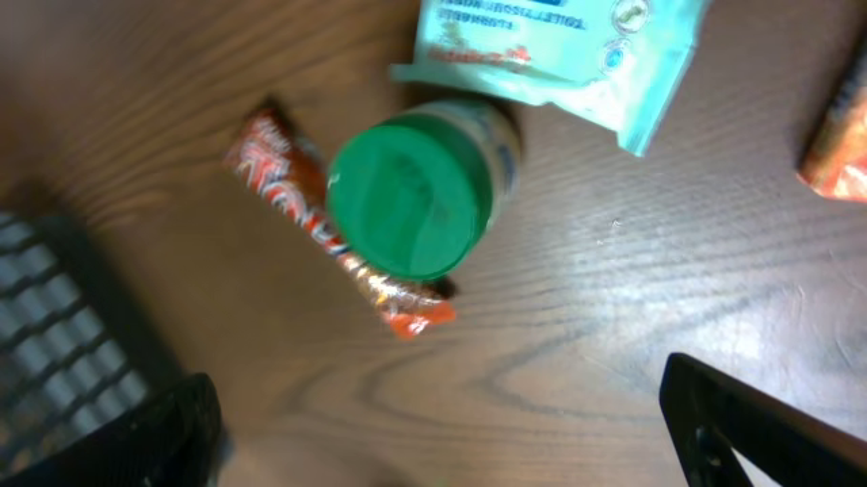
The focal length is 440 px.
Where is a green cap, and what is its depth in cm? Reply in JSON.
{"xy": [411, 191], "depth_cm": 16.9}
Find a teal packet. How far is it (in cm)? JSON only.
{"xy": [591, 56], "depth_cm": 17.3}
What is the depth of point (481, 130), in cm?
18.3
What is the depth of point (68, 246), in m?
0.40
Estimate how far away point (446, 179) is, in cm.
16.1
